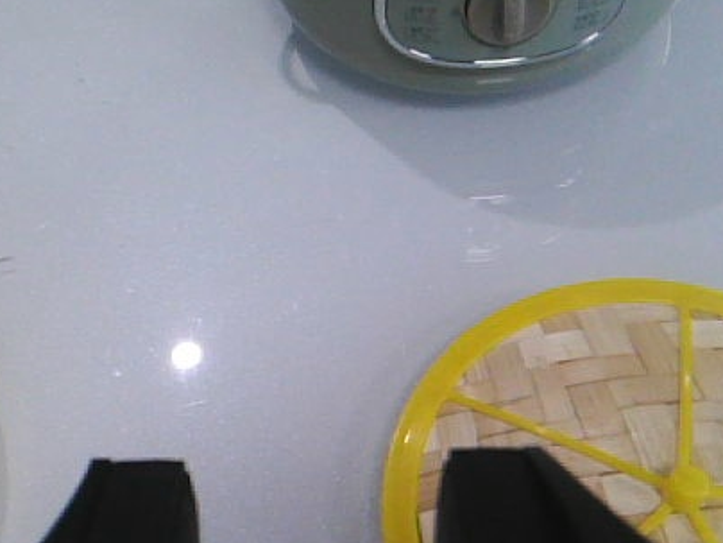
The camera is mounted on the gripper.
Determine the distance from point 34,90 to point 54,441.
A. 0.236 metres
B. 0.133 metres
A. 0.236 metres
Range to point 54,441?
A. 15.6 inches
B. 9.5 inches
A. 15.6 inches
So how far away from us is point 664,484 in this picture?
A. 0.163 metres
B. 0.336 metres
B. 0.336 metres
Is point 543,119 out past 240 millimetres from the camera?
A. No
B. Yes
B. Yes
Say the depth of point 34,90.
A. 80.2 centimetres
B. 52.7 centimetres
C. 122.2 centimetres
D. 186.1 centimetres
B. 52.7 centimetres
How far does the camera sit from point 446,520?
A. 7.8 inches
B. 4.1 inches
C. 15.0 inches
B. 4.1 inches
